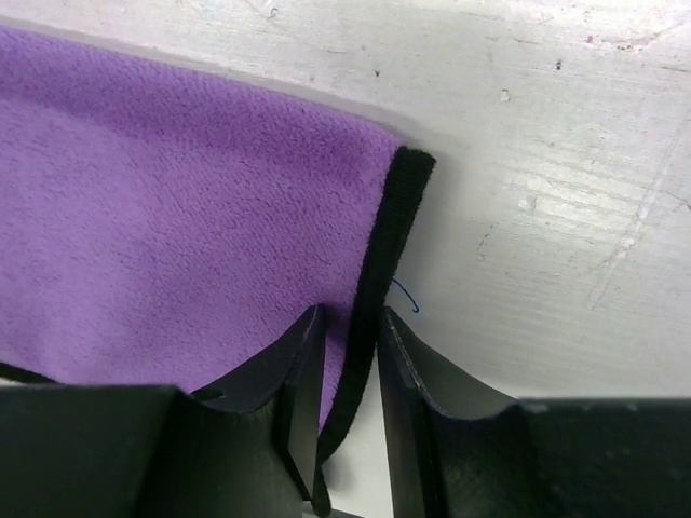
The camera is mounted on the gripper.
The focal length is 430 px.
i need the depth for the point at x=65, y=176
About 15.3 centimetres from the camera.
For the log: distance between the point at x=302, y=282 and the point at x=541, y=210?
That's roughly 8.1 centimetres.
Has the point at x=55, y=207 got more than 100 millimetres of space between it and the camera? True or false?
true
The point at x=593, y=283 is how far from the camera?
It's roughly 13.0 centimetres from the lens.
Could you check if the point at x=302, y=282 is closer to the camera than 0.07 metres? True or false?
false
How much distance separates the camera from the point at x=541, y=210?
Maybe 12.3 centimetres.
